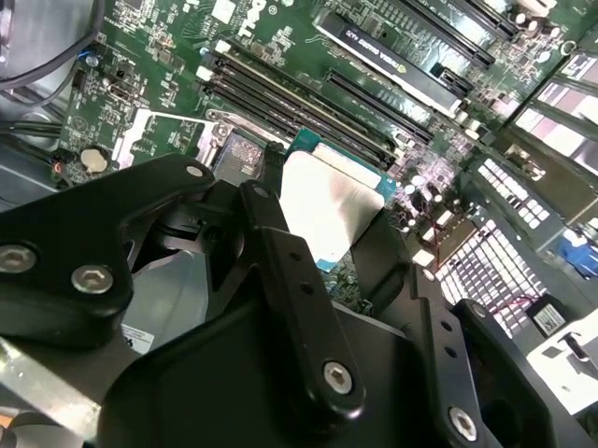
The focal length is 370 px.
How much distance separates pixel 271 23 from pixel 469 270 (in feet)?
0.717

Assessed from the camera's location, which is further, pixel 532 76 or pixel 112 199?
pixel 532 76

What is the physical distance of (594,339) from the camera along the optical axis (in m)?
0.174

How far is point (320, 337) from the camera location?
67mm

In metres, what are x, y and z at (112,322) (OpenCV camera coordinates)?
(-0.030, 0.017, 0.061)

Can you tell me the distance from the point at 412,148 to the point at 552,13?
0.119 metres

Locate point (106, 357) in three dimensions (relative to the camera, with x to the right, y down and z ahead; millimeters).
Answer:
(-32, 23, 61)

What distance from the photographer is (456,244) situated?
0.954 feet

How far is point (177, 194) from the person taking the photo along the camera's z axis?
9.3 cm

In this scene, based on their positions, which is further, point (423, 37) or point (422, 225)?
point (422, 225)

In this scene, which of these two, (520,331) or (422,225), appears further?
(422,225)

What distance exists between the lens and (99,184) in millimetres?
82

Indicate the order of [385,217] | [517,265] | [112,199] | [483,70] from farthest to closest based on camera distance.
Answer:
[483,70] > [517,265] > [385,217] > [112,199]

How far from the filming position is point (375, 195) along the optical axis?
0.478 feet

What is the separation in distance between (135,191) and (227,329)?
40 mm

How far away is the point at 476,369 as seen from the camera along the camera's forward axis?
0.099 metres

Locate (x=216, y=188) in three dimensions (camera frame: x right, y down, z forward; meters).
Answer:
(-0.024, -0.010, 0.111)

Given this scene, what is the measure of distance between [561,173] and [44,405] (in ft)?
0.810

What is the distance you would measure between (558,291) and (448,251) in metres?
0.107

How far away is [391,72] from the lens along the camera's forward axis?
0.618ft

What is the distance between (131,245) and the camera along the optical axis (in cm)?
8.5

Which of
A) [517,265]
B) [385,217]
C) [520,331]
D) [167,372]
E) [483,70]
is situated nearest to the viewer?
[167,372]

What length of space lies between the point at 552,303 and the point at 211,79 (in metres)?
0.242
